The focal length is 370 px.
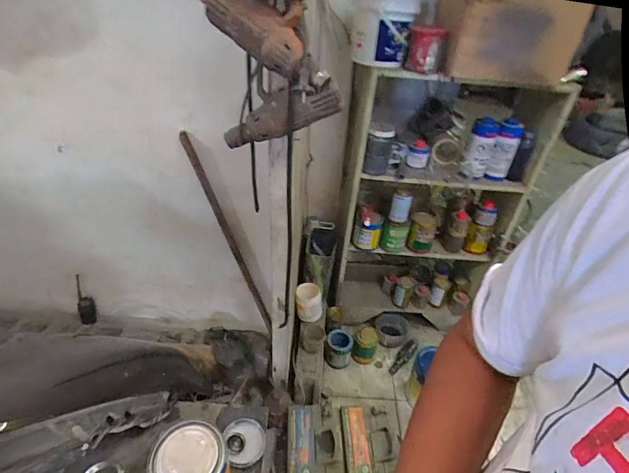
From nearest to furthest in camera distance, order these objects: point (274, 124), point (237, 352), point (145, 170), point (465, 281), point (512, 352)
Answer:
point (512, 352) < point (274, 124) < point (145, 170) < point (237, 352) < point (465, 281)

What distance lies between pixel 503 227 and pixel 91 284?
1640 millimetres

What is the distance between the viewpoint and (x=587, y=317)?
241 millimetres

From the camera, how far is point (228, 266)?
1.292 metres

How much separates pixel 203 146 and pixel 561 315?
953mm

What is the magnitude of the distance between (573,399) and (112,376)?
28.16 inches

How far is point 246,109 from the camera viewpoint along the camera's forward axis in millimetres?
819

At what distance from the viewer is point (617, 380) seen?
20.9 cm

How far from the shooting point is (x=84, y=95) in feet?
3.098

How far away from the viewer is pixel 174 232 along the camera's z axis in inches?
48.65

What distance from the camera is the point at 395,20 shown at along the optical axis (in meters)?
1.135

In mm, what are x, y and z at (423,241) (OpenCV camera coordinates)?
(454, 20, 1566)

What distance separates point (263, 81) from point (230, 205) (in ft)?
1.957

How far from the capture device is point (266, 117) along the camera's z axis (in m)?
0.710

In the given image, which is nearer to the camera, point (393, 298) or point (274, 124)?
point (274, 124)

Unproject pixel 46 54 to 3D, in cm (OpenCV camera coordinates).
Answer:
(-63.8, -43.1, 89.1)

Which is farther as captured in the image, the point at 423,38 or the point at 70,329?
the point at 70,329

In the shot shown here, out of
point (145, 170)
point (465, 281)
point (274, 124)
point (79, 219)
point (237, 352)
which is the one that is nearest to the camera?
point (274, 124)

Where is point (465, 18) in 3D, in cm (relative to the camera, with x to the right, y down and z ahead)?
(43.5, -62.6, 107.6)

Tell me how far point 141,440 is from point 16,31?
0.940 metres

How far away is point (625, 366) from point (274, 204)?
2.708 feet

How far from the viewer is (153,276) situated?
1.357 m
